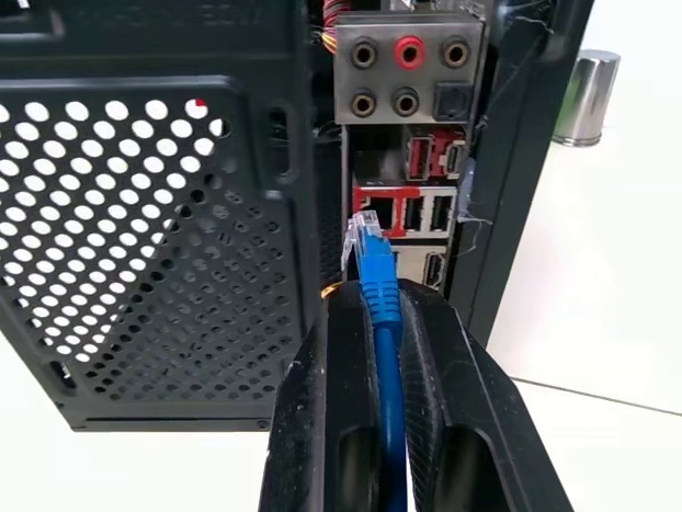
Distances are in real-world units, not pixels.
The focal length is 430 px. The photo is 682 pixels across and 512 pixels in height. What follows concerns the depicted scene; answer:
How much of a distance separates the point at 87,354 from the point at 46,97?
0.11 metres

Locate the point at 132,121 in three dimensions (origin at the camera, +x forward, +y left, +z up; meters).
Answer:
(0.116, 0.057, 0.037)

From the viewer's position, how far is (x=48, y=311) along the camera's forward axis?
15.8cm

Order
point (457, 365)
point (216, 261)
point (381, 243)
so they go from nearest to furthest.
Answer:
point (457, 365), point (381, 243), point (216, 261)

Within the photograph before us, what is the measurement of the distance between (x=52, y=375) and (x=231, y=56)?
160 mm

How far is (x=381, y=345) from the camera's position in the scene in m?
0.08

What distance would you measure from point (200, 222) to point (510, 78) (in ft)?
0.32

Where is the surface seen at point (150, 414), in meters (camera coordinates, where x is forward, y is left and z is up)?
(0.201, 0.090, -0.075)

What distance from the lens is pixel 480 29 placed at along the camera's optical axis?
0.11 metres

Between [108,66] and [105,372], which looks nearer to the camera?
[108,66]

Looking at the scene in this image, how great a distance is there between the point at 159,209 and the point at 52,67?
0.05 metres

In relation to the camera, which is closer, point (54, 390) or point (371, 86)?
point (371, 86)

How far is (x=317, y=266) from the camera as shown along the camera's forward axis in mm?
149

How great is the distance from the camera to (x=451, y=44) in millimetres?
109

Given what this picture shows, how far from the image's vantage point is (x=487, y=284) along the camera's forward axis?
15.5cm

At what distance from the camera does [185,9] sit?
0.328 feet

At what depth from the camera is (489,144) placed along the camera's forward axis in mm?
124
